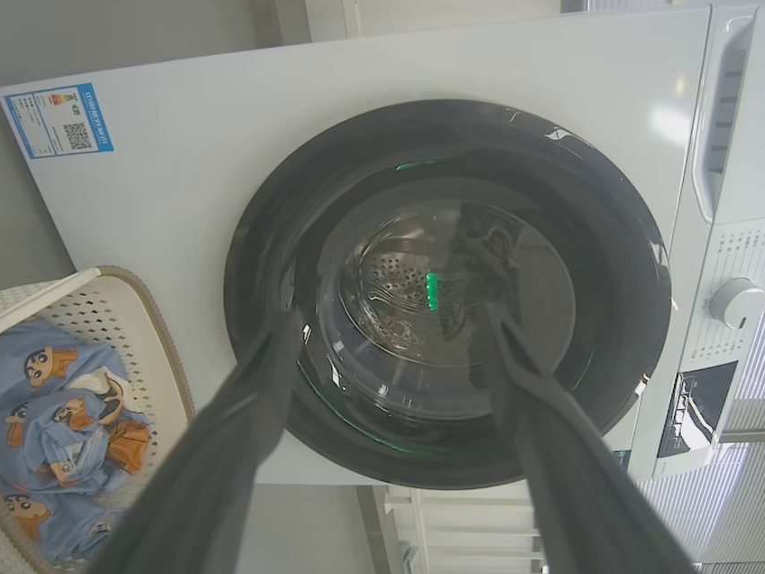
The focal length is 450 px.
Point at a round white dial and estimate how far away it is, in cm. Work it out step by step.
Position in the image: (738, 303)
Opposite edges: (725, 324), (751, 281)
Size in the image = sqrt((751 - 725)^2 + (324 - 281)^2) = 50 px
True size ≈ 5.1 cm
Distance from the camera = focal length * true size / size in the image = 450 * 5.1 / 50 = 45.9 cm
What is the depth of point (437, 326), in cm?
55.2
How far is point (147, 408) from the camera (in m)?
0.53
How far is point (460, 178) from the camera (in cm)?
41.7
